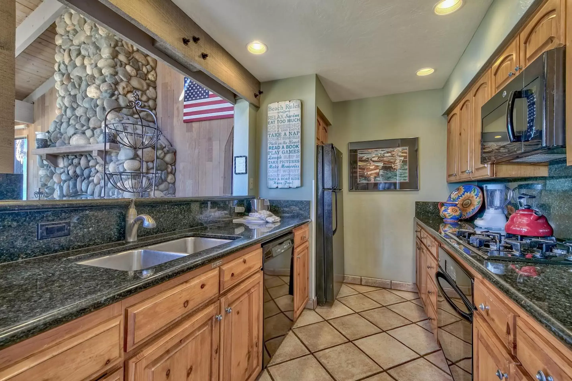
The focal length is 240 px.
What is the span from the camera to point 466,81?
2.05m

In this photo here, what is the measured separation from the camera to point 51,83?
4273mm

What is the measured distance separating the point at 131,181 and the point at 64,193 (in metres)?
1.80

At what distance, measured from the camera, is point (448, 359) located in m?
1.49

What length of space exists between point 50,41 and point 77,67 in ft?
3.48

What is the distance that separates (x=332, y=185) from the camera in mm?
2506

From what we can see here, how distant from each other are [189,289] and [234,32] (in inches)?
71.7

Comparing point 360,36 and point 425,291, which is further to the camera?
point 425,291

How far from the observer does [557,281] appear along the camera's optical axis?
0.83 meters

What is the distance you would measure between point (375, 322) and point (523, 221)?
141 centimetres

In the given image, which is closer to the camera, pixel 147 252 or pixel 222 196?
pixel 147 252

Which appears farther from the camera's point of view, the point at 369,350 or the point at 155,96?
the point at 155,96

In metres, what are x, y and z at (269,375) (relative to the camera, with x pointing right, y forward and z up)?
(-0.10, 1.58, -1.19)

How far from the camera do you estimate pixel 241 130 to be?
2.62 meters

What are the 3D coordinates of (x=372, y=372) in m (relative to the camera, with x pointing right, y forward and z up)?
(0.57, 1.62, -1.20)

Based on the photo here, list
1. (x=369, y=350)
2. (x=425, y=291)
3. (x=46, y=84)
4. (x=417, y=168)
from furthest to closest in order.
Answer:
(x=46, y=84)
(x=417, y=168)
(x=425, y=291)
(x=369, y=350)

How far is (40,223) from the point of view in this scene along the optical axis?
1027 millimetres

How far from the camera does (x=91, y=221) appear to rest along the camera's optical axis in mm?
1212

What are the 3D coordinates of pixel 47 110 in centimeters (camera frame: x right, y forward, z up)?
(-421, 432, 142)

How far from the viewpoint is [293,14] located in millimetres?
1672

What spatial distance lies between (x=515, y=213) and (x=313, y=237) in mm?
1550

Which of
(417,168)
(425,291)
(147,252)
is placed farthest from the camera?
(417,168)

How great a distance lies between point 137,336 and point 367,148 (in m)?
3.00
